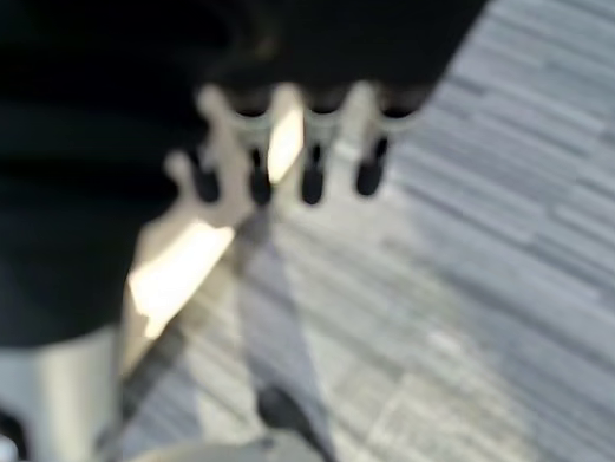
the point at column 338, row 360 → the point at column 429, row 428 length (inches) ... 5.8
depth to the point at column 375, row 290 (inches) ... 22.3
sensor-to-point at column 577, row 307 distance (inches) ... 21.3
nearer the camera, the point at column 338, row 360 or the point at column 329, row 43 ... point at column 329, row 43
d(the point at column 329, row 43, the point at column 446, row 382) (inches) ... 20.5
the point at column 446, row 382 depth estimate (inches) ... 20.1
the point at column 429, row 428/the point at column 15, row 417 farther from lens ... point at column 429, row 428
